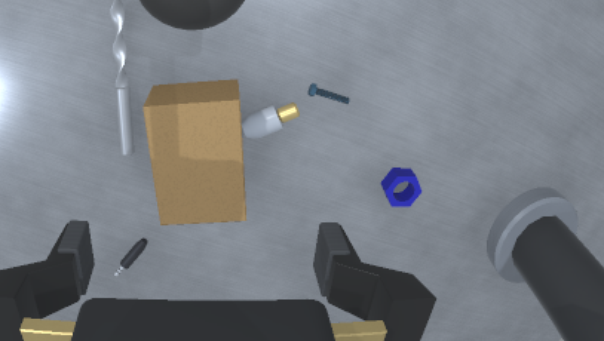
[request] Is the plug at (269, 120) nearer than 20 inches to the camera or not?
[reply] Yes.
[request] Distance of the box at (196, 151) from the lens? A rough figure will do.
[reply] 11 inches.
[request] how about the spot at (356, 14), is it farther than 30 inches from the camera
[reply] No.
[request] Measured from the camera, is the bolt at (327, 94) farther than the spot at (214, 261)?
[reply] No.
[request] Let me know the depth of the spot at (117, 123). A rough figure will do.
[reply] 12 inches.
[request] Under 6.8 inches from the camera, the nut at (404, 194)?
[reply] No.
